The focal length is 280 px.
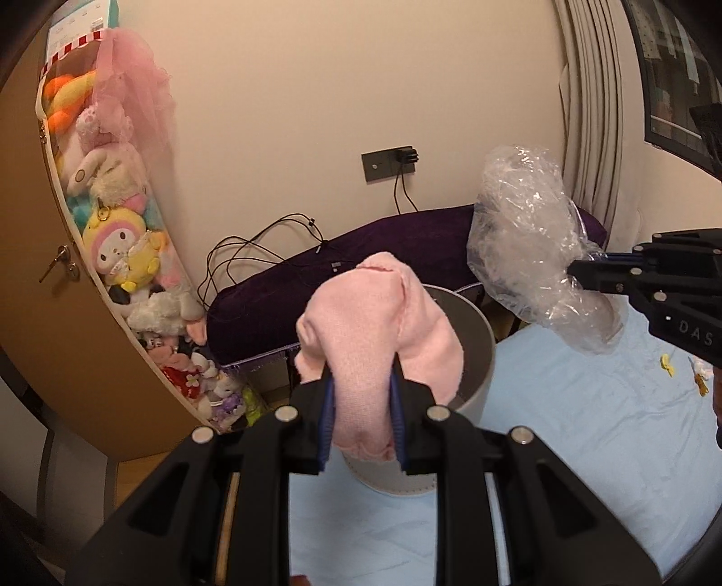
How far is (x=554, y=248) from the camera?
0.425 feet

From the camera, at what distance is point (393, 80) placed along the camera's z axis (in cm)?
64.7

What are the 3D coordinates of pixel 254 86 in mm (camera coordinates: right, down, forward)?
(-290, -553, 546)

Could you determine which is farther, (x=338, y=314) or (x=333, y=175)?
(x=333, y=175)

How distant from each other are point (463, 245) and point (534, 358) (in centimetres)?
35.3

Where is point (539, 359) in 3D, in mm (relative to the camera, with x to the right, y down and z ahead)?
(410, 154, 538)

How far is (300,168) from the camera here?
0.712m

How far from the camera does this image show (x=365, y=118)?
691 mm

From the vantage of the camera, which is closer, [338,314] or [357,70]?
[338,314]

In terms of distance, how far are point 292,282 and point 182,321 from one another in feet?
1.041

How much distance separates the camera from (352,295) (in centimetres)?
11.3

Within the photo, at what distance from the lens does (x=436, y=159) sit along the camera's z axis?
82.4 centimetres

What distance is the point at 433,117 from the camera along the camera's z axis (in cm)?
74.4

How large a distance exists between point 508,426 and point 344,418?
0.491 metres

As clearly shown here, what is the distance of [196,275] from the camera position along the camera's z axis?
0.750 m

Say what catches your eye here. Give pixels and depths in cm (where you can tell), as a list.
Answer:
- blue bedsheet [586,428]
- pink cloth [379,325]: 10.9 cm
- purple-covered bench [361,257]
- grey bin [478,355]: 32.5 cm

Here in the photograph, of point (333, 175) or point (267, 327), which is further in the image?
point (333, 175)

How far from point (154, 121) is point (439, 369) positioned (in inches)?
28.85
